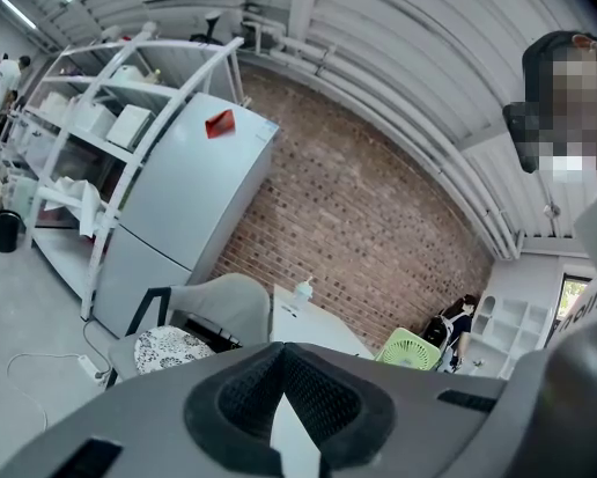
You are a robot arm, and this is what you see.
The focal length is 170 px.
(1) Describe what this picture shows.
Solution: A tilted wide-angle view from a robot's gripper shows an indoor room with a white refrigerator beside a white shelving rack, a grey chair, a white surface with a bottle on it, a green basket, a brick wall and a few people near the edges.
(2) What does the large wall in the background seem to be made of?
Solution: The wall seems to be made of brick.
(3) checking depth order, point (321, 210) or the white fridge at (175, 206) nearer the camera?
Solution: The white fridge at (175, 206)
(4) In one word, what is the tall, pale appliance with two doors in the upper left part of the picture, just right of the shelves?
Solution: Fridge
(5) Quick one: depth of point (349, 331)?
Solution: 1.08 m
